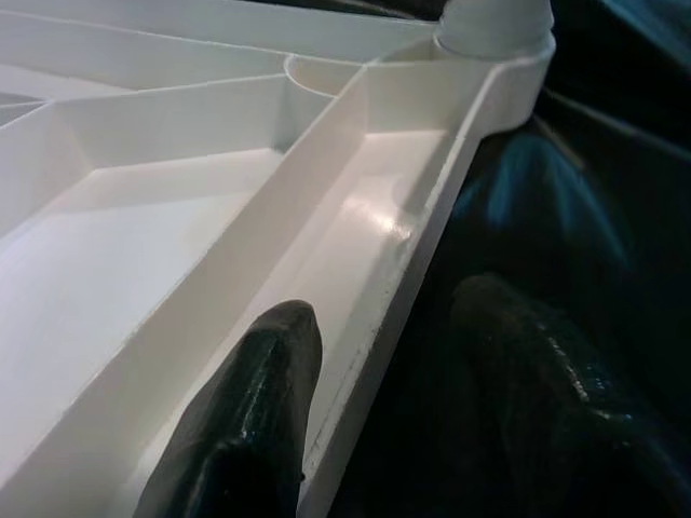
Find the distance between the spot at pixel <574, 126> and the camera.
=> 21.8 centimeters
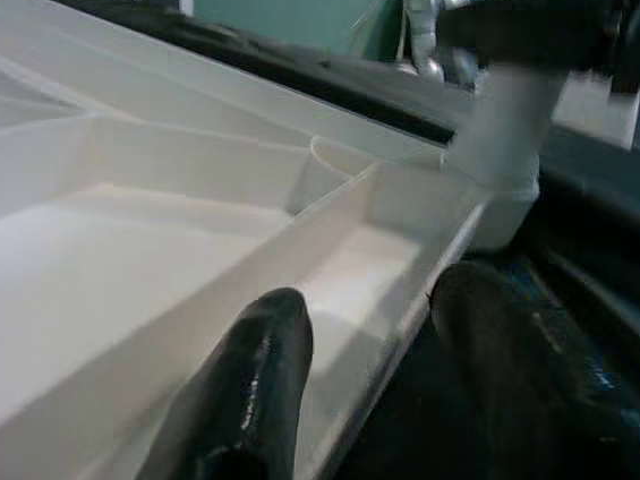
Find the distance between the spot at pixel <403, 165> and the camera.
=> 22.1 centimeters
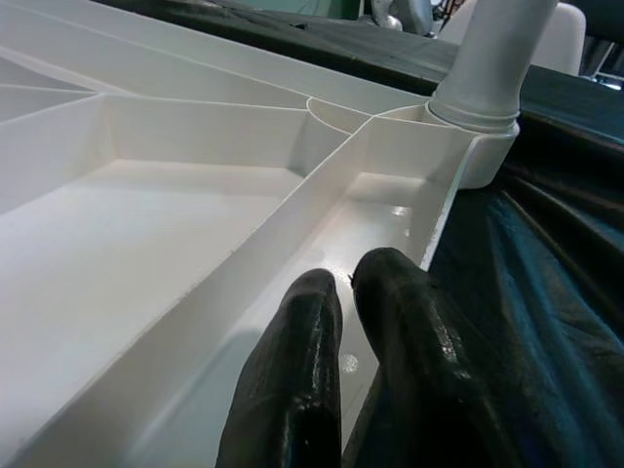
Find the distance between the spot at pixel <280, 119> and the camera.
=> 20.4 centimeters
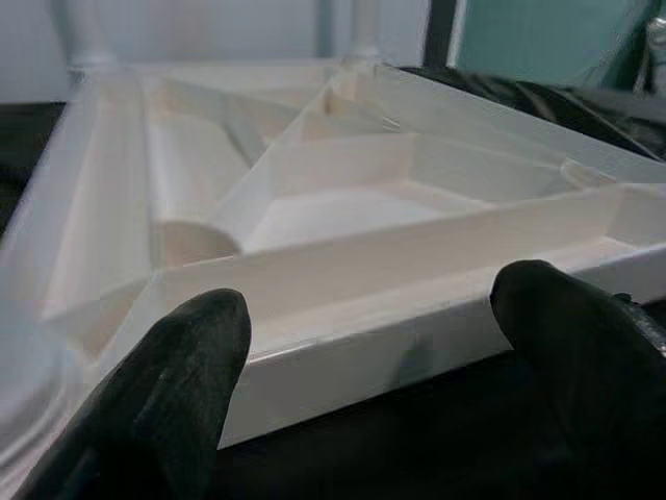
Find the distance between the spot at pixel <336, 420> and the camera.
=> 14.9 centimeters
